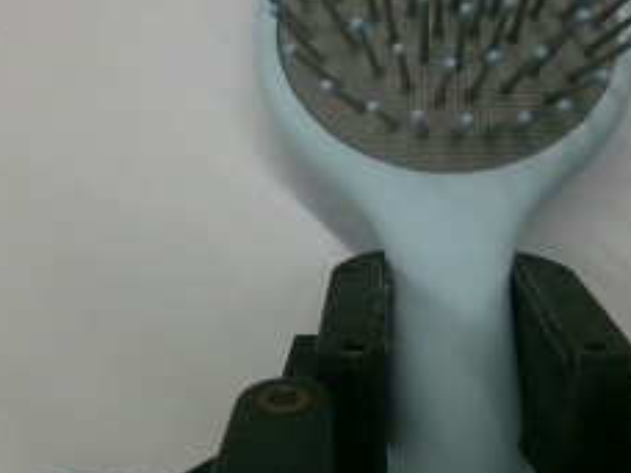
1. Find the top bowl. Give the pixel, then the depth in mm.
top bowl not visible
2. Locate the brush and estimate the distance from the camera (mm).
(446, 142), 93 millimetres
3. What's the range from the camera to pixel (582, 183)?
125 millimetres
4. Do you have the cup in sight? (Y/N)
N
